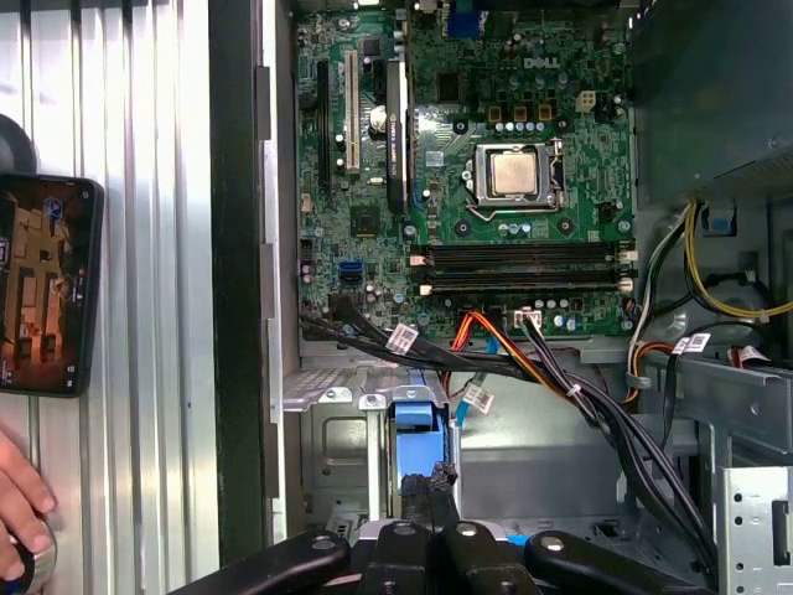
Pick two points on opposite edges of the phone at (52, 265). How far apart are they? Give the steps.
Actual span ≈ 16.4 cm
Edge pixels: (52, 176), (52, 394)
Span in pixels = 394 − 176 = 218 px
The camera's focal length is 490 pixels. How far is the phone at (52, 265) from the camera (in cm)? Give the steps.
Distance = focal length × actual span ÷ span in pixels = 490 × 16.4 ÷ 218 = 36.9 cm
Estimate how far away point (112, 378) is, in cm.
37.6
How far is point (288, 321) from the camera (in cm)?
32.0
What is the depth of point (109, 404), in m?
0.376
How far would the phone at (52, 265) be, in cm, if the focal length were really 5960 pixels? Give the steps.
Distance = focal length × actual span ÷ span in pixels = 5960 × 16.4 ÷ 218 = 448.4 cm
